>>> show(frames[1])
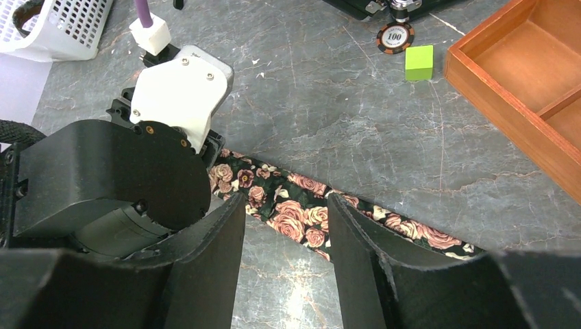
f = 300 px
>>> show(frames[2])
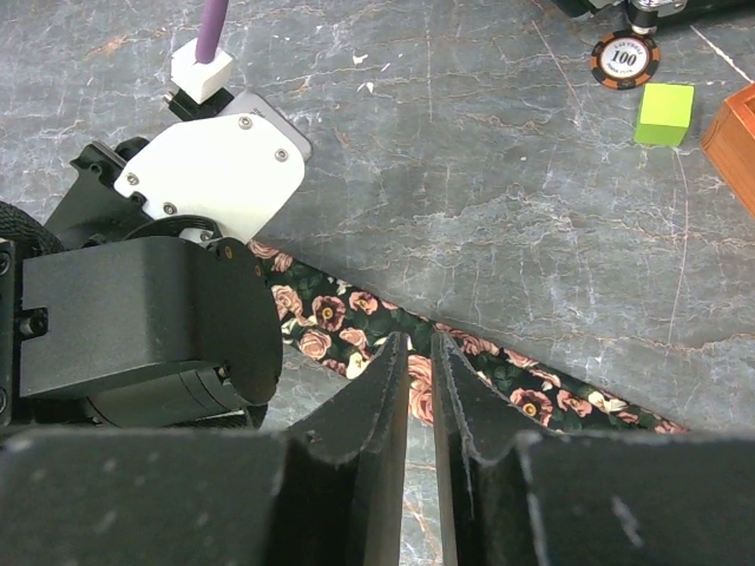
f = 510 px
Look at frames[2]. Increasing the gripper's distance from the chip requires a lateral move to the left.
